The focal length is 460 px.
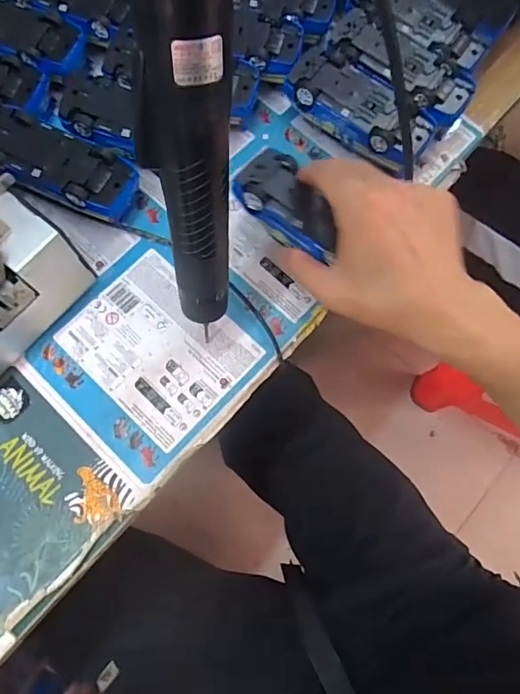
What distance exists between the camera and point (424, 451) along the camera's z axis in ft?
3.730

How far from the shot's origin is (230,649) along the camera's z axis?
610 millimetres

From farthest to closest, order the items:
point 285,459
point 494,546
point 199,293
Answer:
point 494,546 → point 285,459 → point 199,293

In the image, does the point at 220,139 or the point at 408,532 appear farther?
the point at 408,532

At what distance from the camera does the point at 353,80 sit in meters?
0.386

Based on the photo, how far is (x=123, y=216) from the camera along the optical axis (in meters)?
0.389

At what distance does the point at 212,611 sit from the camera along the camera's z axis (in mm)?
628

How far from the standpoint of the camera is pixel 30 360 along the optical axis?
0.363m

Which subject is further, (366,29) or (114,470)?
(366,29)

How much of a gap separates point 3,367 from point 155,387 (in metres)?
0.120

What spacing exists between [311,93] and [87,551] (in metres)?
0.396

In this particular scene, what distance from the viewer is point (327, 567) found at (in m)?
0.458

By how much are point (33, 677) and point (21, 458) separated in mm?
649

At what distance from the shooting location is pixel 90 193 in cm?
36.1

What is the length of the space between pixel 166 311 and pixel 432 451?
94.8 centimetres

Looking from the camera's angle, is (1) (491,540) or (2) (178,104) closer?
(2) (178,104)

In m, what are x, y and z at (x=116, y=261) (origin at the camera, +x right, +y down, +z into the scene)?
(-0.121, -0.071, 0.386)

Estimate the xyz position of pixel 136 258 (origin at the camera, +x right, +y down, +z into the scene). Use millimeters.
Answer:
(-104, -75, 390)

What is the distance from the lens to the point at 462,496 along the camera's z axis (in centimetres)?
110.2

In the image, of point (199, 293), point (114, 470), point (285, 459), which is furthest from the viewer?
point (285, 459)

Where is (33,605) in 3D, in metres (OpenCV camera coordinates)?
(-0.154, 0.176, 0.314)

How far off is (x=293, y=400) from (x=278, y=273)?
0.198 m

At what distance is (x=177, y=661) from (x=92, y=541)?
0.394 meters
